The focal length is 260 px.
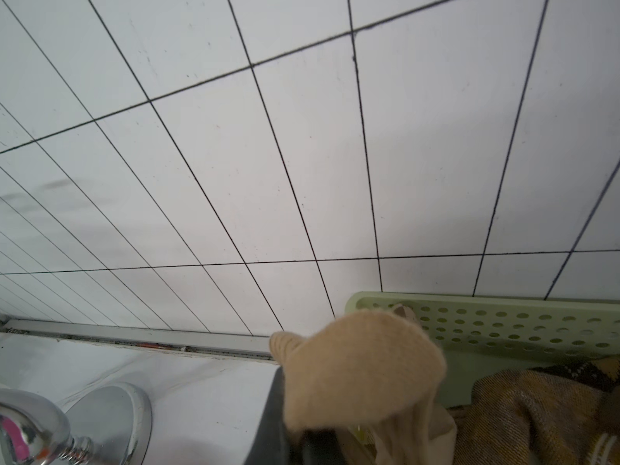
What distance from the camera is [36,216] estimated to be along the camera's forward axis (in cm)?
28.8

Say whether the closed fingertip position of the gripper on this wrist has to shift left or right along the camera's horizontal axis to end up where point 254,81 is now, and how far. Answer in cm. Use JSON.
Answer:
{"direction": "left", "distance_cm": 2.8}

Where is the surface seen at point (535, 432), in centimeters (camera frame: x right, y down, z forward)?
(14.5, 12.0, 17.8)

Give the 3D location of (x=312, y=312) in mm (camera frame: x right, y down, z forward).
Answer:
(2, 91, 317)

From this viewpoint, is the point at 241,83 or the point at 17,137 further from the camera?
the point at 17,137

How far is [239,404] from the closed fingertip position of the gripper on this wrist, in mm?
267

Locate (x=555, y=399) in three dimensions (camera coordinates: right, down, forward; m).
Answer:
(0.169, 0.107, 0.190)

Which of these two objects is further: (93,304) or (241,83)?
(93,304)

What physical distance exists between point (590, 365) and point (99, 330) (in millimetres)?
690

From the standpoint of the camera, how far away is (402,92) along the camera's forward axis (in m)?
0.147

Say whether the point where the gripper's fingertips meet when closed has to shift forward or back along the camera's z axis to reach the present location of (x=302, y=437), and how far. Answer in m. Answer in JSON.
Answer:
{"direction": "back", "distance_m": 0.030}

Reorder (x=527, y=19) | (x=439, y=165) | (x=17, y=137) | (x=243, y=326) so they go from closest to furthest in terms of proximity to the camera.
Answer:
(x=527, y=19)
(x=439, y=165)
(x=17, y=137)
(x=243, y=326)

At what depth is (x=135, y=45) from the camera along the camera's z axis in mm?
151

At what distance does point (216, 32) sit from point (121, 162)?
14.1cm

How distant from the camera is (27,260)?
1.199ft

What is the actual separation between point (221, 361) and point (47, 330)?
17.79 inches

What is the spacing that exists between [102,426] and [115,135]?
0.334 meters

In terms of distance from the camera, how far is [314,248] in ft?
0.798

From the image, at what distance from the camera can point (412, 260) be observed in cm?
23.2

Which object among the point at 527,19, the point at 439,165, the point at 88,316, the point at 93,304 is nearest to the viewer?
the point at 527,19

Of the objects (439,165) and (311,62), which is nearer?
(311,62)

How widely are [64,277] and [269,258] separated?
361 millimetres

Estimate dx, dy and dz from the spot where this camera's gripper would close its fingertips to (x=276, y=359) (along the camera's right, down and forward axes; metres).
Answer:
(-0.008, -0.005, 0.004)

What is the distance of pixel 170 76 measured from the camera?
0.159 metres

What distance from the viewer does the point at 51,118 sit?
194 millimetres

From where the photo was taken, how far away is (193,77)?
15.8 cm

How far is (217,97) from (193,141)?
0.133ft
